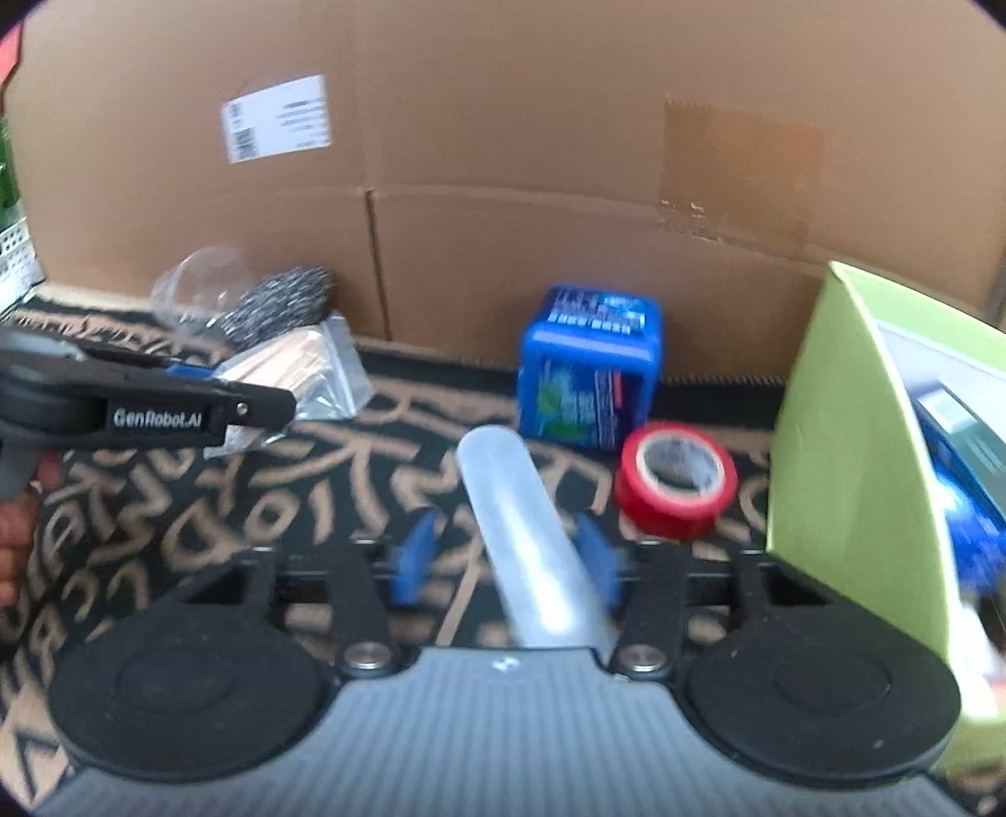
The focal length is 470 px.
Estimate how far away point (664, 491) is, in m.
0.15
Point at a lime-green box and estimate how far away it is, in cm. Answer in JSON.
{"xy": [854, 515], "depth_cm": 9.3}
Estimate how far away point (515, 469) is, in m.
0.16
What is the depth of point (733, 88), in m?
0.13
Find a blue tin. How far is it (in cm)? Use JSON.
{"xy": [588, 376], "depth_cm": 17.5}
